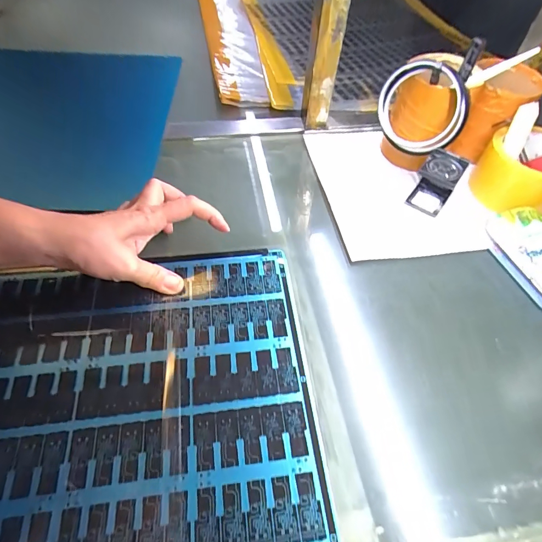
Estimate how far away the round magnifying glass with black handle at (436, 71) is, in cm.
36.5
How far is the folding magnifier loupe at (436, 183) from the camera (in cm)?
38.3
